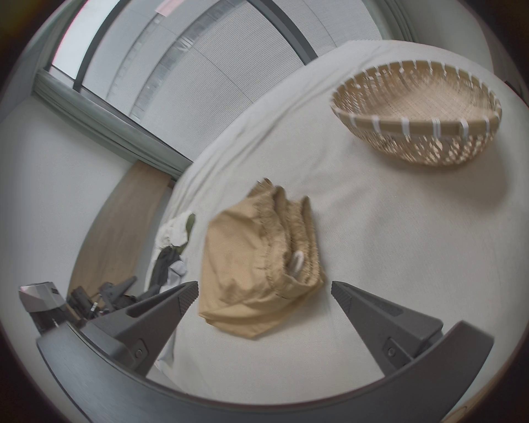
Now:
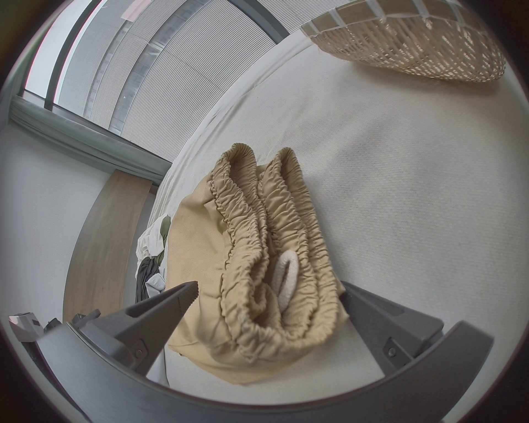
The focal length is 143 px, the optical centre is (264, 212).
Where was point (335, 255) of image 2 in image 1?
[323, 256]
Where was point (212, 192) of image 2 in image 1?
[259, 213]
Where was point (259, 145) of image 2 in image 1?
[286, 180]
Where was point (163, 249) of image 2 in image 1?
[186, 241]
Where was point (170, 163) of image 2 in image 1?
[191, 161]
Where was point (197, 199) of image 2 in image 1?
[247, 215]
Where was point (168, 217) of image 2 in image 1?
[193, 215]
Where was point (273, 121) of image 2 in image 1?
[297, 162]
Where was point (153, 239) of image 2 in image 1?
[177, 232]
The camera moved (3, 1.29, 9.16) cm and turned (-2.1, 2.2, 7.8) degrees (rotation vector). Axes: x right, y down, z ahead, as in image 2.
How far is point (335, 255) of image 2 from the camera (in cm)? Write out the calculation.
In image 1: (323, 256)
Lens distortion: too large to triangulate
Depth by eye ≈ 8.3 cm
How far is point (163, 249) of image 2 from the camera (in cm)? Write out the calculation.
In image 1: (186, 241)
Lens distortion: too large to triangulate
Depth by eye ≈ 38.7 cm
